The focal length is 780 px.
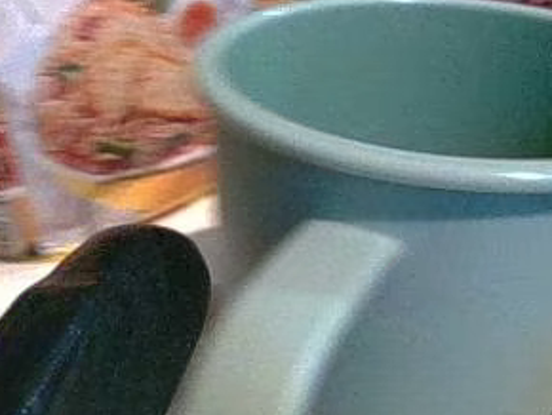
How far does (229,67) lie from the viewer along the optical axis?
0.428 ft

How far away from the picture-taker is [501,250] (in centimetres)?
9.5

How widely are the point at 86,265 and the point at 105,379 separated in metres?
0.015

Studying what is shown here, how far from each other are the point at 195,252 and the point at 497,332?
42 mm

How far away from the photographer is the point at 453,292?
99mm

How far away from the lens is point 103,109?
0.220 metres

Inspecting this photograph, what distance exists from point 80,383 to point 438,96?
11.5 centimetres

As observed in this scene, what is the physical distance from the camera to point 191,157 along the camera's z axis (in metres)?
0.245

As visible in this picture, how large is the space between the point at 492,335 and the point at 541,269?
0.012 meters

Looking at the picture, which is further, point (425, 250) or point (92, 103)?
point (92, 103)

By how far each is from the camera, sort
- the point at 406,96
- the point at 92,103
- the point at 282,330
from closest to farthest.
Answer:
the point at 282,330, the point at 406,96, the point at 92,103

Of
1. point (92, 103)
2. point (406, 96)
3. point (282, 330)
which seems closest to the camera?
point (282, 330)

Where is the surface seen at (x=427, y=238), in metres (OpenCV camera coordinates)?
(0.019, 0.004, 0.095)

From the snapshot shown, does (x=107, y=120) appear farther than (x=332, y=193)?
Yes

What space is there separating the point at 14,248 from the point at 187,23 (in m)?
0.081

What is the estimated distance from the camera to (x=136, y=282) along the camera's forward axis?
87 mm

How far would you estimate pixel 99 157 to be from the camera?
0.734 feet

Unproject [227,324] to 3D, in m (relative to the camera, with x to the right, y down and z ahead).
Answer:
(-0.005, 0.013, 0.087)

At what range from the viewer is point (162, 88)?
232 millimetres

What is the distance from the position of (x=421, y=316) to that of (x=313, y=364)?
0.082 ft

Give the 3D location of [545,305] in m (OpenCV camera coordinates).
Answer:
(0.036, 0.013, 0.101)

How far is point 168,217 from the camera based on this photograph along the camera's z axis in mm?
245

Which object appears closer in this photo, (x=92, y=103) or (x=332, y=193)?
(x=332, y=193)
